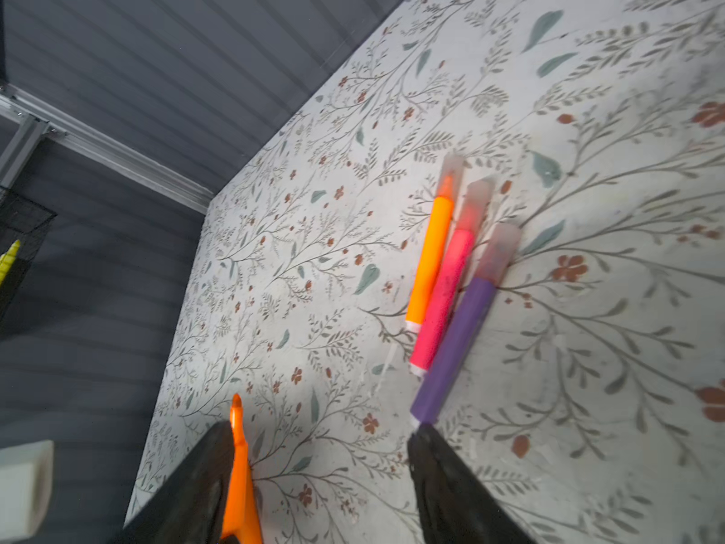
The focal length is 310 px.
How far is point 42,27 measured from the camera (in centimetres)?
43.3

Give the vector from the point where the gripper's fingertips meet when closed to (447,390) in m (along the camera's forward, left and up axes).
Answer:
(0.113, -0.067, -0.023)

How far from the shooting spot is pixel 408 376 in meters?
0.230

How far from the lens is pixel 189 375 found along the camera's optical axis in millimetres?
498

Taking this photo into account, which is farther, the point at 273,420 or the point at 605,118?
the point at 273,420

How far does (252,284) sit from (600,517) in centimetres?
40.9

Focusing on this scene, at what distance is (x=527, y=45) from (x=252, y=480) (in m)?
0.442

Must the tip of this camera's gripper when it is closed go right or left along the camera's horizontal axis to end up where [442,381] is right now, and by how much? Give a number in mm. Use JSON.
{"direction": "right", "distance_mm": 61}

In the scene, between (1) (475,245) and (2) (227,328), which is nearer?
(1) (475,245)

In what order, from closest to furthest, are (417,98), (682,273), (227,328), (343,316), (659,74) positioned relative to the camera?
(682,273) → (659,74) → (343,316) → (417,98) → (227,328)

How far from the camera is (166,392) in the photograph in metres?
0.549

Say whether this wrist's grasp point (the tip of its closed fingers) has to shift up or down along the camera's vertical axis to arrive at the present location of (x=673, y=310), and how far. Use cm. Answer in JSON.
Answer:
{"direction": "up", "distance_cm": 3.3}

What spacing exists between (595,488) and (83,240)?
0.830 metres

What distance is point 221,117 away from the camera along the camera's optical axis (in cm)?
59.8

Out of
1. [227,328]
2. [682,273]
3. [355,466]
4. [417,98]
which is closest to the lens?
[682,273]

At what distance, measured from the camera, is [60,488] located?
0.472 metres

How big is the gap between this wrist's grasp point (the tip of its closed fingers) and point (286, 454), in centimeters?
23.1

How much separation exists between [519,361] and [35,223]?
0.802 m

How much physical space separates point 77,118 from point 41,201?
19.1cm

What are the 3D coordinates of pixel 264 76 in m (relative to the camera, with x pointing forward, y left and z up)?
(0.527, 0.180, 0.332)

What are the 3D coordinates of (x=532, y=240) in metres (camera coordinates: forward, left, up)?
(0.204, -0.103, 0.019)

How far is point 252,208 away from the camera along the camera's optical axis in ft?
1.778

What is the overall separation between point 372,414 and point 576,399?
12.9 centimetres

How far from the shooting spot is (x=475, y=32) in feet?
0.966

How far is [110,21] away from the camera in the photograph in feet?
1.419

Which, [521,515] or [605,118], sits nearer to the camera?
[521,515]

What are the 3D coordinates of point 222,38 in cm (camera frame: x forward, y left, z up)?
(46.7, 23.2, 36.0)
